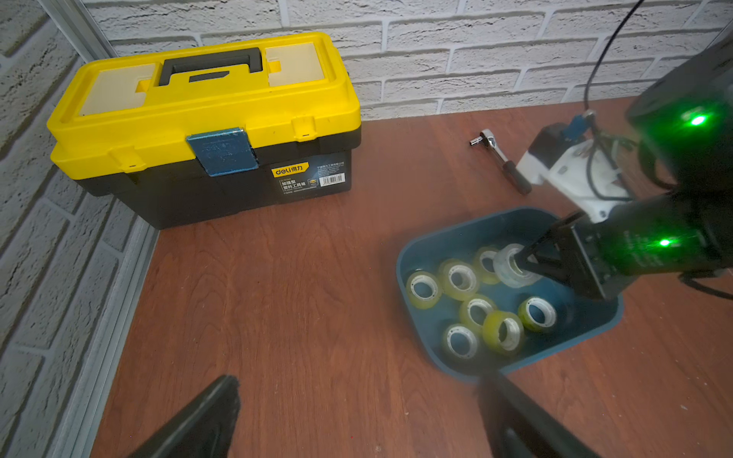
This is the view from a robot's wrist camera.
closer to camera: the ratchet wrench located at (x=491, y=144) or the toolbox located at (x=206, y=103)?
Answer: toolbox
Depth of point (x=351, y=211) from the viewer? I need it in inches. Leave out the unit.
Answer: 17.5
From the viewpoint of this shot, is point (x=59, y=384) under 8 inches away? Yes or no?
Answer: no
Compute the depth of point (x=320, y=158) in camera coordinates. I need it in inches. Leave out the unit.
Answer: 15.2
Of point (x=166, y=157) and point (x=638, y=31), which one is farther from the camera?
Answer: point (x=638, y=31)
Let me know the depth of point (x=457, y=199). I need it in inches. Leave out the unit.
Answer: 18.0
